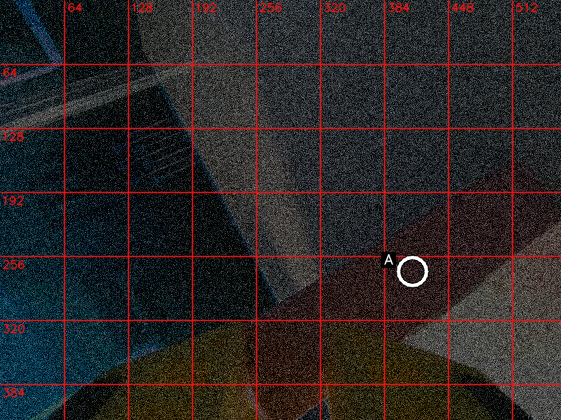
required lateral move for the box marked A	right
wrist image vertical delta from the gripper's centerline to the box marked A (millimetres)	5 up
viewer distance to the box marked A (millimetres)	113
